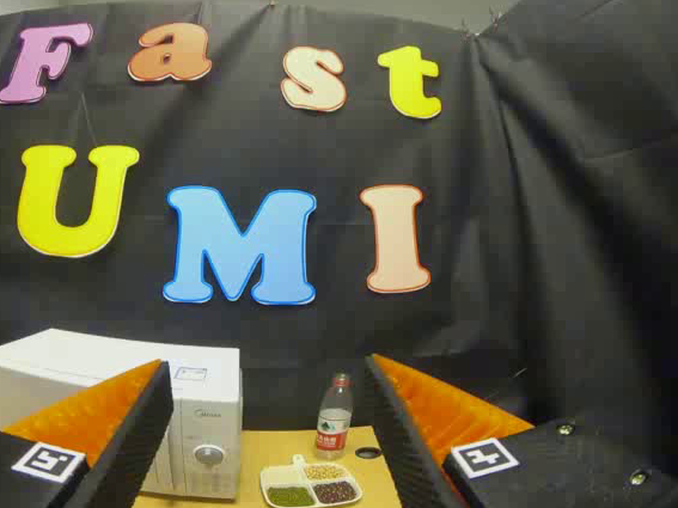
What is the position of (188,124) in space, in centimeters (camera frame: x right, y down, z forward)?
(-36.6, -36.0, 84.3)

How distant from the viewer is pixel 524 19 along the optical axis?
0.84 m

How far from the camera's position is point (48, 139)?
728 millimetres

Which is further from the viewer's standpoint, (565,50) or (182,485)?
(565,50)

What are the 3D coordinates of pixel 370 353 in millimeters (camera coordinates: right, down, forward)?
(83, 276, 919)

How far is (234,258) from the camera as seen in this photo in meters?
0.86

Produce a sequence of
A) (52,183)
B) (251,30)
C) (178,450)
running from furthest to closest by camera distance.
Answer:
(251,30) > (52,183) > (178,450)

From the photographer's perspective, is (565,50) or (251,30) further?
(251,30)

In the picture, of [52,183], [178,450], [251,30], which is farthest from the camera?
[251,30]

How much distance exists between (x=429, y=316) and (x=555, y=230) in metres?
0.40

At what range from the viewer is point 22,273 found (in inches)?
27.31

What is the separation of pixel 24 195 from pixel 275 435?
88.5 centimetres

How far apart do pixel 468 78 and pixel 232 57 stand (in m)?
0.73

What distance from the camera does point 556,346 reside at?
0.80m

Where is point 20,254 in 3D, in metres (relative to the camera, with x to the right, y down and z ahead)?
(-0.753, 0.030, 0.694)

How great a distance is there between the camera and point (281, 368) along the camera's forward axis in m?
0.86

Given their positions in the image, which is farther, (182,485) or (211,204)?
(211,204)

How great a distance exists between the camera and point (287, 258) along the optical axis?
892mm

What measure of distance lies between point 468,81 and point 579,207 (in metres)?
0.57

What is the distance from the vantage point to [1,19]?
660 mm

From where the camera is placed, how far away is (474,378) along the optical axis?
953mm

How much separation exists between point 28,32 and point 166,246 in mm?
926

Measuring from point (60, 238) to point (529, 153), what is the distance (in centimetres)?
122.0
